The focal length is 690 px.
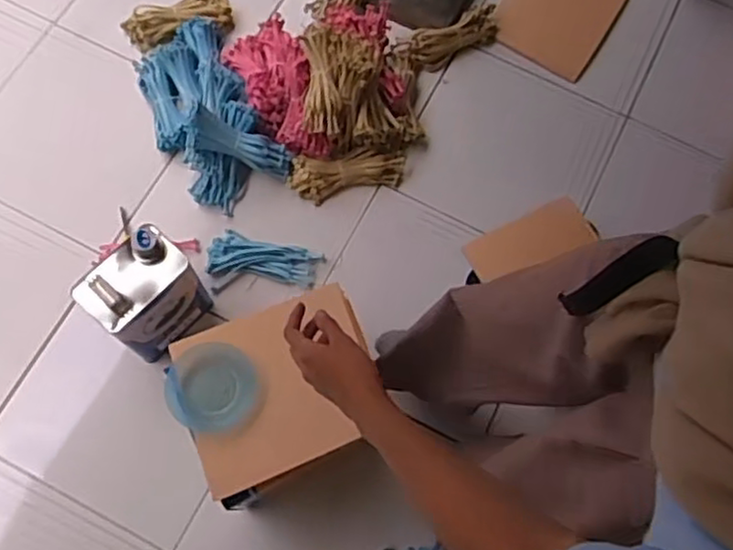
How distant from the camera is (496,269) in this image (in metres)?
1.20

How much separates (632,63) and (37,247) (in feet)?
4.07

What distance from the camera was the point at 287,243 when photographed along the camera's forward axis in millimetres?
1299

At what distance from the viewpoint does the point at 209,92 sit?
4.232 ft

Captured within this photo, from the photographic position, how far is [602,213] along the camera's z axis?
1.36 meters

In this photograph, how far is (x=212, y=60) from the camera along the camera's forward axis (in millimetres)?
1321

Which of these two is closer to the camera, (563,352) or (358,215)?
(563,352)

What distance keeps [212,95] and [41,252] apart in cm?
43.3

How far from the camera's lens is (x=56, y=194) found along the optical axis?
1327 mm

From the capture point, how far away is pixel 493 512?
17.01 inches

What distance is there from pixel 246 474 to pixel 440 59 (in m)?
0.90

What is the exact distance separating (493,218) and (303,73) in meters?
0.45

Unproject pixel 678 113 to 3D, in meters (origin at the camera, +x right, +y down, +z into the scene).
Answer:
(0.635, -0.328, 1.408)

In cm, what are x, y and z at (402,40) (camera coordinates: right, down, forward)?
(7.3, -47.1, 139.1)

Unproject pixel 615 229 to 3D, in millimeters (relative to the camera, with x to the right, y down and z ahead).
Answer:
(480, -87, 1336)

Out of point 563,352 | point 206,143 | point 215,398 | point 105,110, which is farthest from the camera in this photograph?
point 105,110

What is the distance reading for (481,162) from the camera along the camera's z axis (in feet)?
4.51

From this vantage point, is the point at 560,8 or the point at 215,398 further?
the point at 560,8

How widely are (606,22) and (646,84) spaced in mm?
166

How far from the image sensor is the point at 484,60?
142.3 cm

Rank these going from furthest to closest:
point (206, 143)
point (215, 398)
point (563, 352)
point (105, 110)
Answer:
point (105, 110) → point (206, 143) → point (215, 398) → point (563, 352)

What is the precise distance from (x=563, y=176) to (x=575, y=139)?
87mm
